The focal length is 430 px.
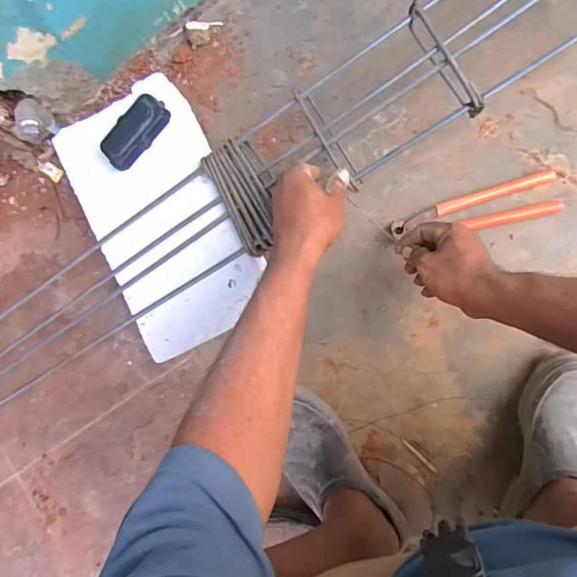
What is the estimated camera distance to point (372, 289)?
637 millimetres

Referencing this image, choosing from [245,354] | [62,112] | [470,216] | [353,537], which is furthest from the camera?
[62,112]

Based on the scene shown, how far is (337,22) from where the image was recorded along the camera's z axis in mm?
631

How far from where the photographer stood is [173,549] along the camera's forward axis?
0.886 feet

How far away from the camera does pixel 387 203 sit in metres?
0.622

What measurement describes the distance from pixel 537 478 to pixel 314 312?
0.356m

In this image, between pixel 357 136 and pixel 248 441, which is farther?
pixel 357 136

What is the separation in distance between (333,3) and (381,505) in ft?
2.339

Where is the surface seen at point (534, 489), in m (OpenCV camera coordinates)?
(0.307, 0.251, 0.535)

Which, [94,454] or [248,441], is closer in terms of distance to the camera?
[248,441]

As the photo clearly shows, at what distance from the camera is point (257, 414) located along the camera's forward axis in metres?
0.351

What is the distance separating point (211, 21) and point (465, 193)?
468 mm

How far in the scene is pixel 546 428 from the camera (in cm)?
54.2

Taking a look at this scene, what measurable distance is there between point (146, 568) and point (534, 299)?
0.373 metres

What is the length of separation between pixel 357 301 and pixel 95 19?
537 mm

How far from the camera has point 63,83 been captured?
64.0 centimetres

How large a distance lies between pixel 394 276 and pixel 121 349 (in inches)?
18.02

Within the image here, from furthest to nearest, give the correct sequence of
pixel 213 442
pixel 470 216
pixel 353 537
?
pixel 470 216, pixel 353 537, pixel 213 442

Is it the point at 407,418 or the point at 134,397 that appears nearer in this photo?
the point at 407,418

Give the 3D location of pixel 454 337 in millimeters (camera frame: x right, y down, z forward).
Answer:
(238, 70, 612)

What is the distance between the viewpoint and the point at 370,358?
0.639 metres

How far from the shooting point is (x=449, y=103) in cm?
60.4

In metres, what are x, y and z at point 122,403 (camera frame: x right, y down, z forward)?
(-0.271, 0.188, 0.699)
